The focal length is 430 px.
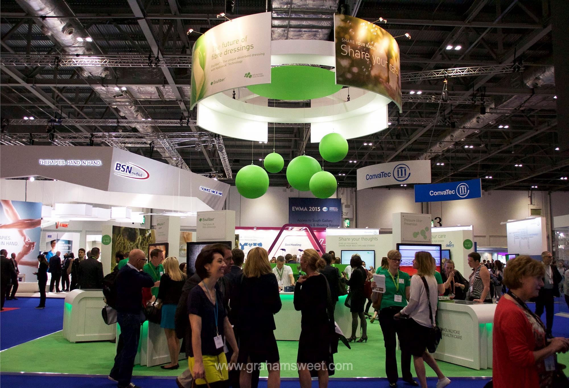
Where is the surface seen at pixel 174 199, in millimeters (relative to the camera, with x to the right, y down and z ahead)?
(-3024, 161, 11883)

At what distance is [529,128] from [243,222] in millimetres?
14516

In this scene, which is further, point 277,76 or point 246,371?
point 277,76

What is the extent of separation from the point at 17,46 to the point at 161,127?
18.4 ft

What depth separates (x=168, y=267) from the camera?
5117 millimetres

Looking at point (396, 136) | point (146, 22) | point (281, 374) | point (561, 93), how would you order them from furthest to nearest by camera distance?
point (396, 136), point (146, 22), point (281, 374), point (561, 93)

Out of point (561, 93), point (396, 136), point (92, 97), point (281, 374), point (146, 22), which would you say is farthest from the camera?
point (396, 136)

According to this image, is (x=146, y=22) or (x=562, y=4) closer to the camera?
(x=562, y=4)

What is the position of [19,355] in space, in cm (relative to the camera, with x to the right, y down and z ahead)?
(-350, 214, 569)

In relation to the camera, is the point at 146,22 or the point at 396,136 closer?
the point at 146,22

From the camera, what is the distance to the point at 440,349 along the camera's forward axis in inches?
221

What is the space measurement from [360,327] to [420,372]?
3.98 metres

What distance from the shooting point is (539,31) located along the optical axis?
8.17m

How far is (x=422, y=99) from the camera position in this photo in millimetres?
11227

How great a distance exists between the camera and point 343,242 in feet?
43.0

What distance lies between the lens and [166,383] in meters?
4.54

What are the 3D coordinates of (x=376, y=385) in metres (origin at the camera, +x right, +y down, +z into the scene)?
(0.97, 2.01, 4.52)

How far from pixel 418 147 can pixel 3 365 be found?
1604 centimetres

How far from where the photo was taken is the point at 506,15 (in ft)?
27.2

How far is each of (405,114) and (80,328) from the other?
1135 cm

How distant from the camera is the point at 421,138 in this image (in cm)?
1672

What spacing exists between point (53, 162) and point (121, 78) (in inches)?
121

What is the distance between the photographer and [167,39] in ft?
29.7
